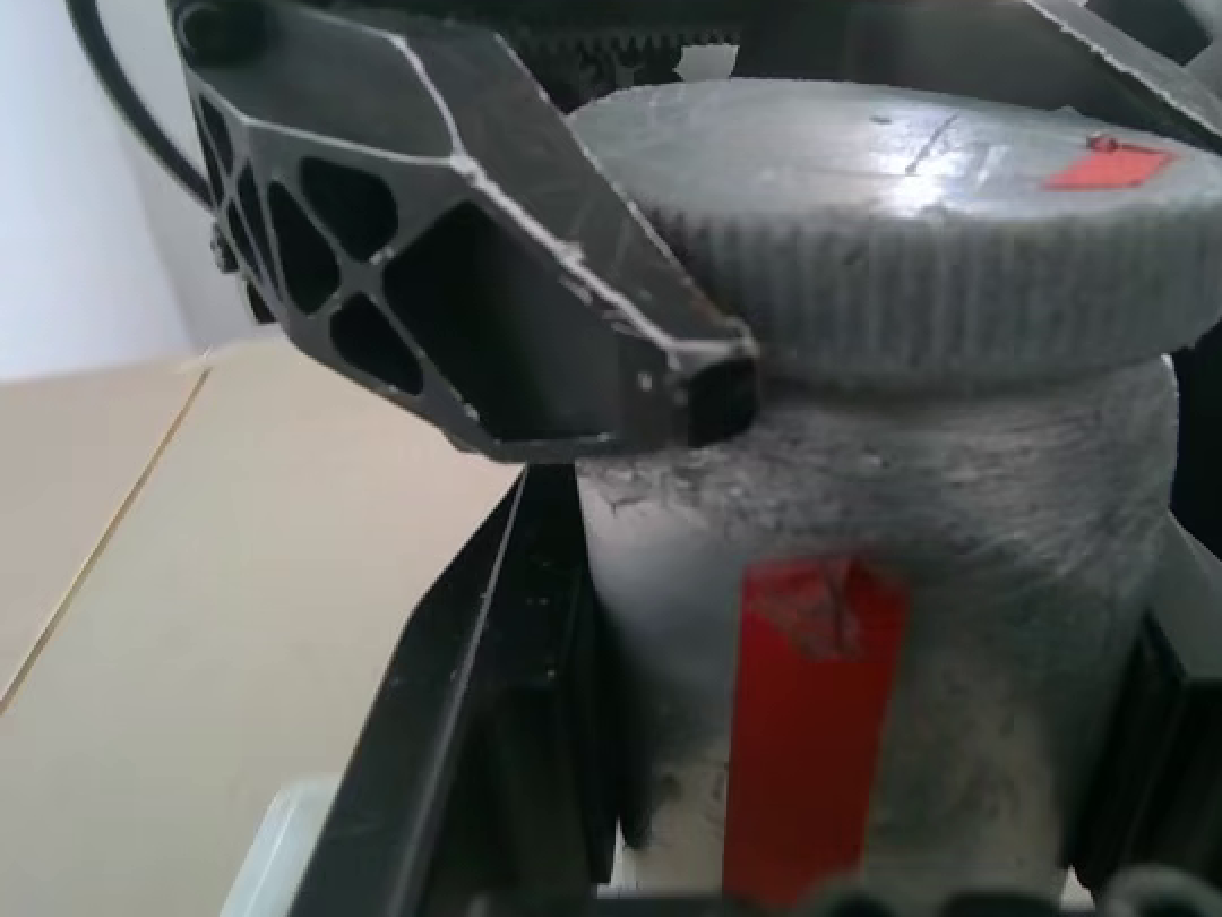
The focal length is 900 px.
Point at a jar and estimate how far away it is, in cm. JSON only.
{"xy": [906, 623], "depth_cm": 5.5}
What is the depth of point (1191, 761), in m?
0.060
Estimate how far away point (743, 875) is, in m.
0.063
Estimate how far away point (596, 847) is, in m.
0.064
